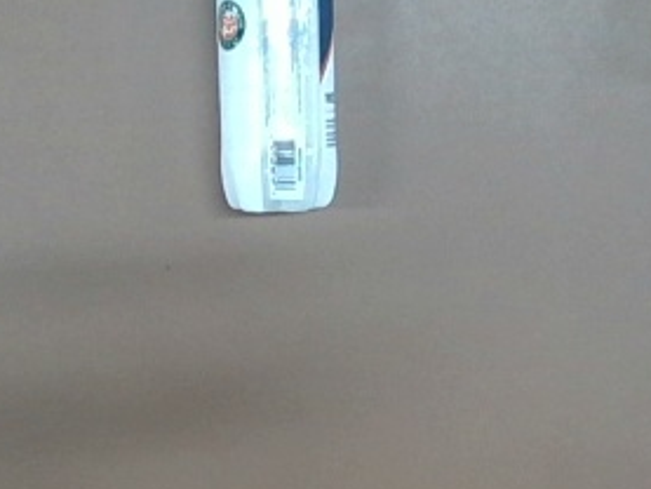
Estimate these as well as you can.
What is the distance between the point at [165, 76] and the point at [522, 45], measured point to point, in inches? No need to be exact.
10 inches

How much is the distance from the point at [435, 304] to the point at [151, 306], in inches? No need to be exact.
8 inches

Work out how far the point at [165, 76] is from the camera's viewpoint. I need it in inches. No need to be exact.
25 inches

What's the depth of the point at [294, 412] in this frame, in inches? No need to be exact.
26 inches

Please estimate how far the point at [330, 421] lies from the point at [76, 257]. I need it in inches. No need to be exact.
9 inches

Camera-to-point at [76, 257] range, in inches? No need to be exact.
25 inches

